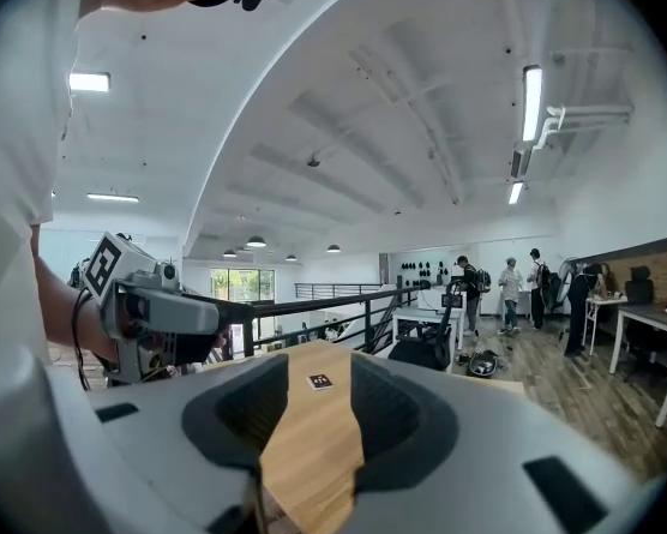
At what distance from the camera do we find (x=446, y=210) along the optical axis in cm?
531.1

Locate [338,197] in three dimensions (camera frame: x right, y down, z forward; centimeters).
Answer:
(17.3, -203.1, 509.1)

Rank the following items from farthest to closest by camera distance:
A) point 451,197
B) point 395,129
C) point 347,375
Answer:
point 451,197, point 395,129, point 347,375

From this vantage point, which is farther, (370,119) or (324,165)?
(324,165)

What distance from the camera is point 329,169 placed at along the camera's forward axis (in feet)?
12.16

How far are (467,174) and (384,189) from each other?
82.74 inches

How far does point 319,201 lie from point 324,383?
531.4cm

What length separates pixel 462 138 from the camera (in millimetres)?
2362

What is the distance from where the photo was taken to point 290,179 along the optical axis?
4.00 m

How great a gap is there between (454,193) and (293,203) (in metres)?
4.57

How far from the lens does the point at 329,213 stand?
6.22 meters

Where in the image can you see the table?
[310,455]

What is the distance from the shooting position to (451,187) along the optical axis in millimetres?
3944

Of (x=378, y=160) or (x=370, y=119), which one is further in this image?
(x=378, y=160)

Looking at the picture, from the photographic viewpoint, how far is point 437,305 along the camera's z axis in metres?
2.15

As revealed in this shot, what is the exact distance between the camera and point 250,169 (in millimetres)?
3423

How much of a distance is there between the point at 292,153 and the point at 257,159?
729 millimetres

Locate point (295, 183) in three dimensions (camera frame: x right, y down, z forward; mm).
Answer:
(-918, -2097, 4198)
